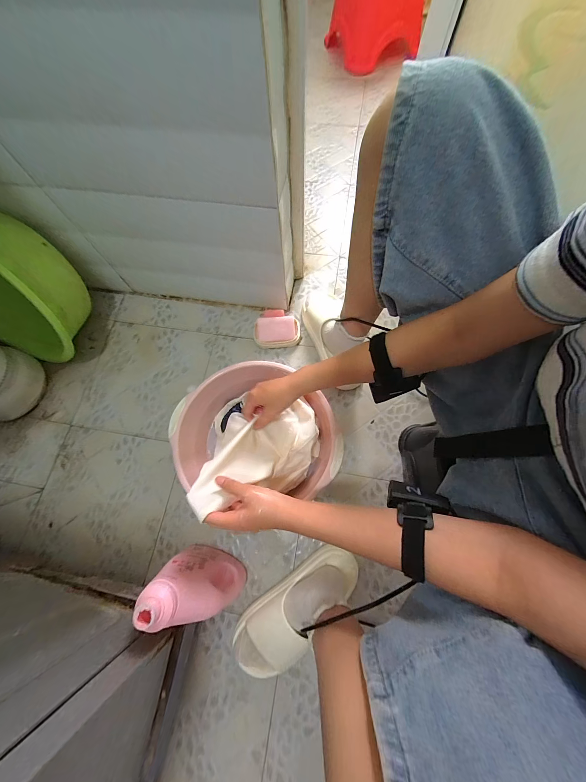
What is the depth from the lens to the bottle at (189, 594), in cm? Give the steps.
Opposite edges: (140, 631), (231, 555)
Real size across the view ~ 20.6 cm
Size in the image = sqrt((231 - 140)**2 + (631 - 555)**2) = 119 px
Focal length ~ 270 px
Depth = focal length * real size / size in the image = 270 * 20.6 / 119 = 46.7 cm
